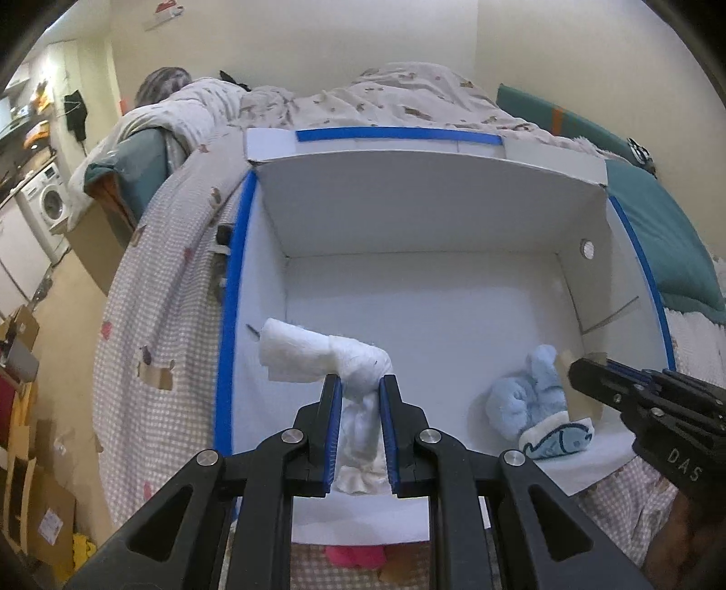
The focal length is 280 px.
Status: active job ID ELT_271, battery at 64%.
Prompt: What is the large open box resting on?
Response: It is resting on a bed with a checked cover.

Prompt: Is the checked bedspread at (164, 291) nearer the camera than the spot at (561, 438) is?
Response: no

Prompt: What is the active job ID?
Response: ELT_271

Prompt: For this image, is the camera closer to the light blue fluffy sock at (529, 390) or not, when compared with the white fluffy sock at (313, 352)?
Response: no

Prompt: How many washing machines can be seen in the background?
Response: There is one washing machine.

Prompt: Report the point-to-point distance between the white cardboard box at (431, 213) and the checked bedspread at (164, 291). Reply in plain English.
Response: Roughly 31.3 cm.

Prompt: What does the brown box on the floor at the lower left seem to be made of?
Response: It seems to be made of cardboard.

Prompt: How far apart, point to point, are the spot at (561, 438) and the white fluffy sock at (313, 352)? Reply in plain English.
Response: approx 19.0 cm

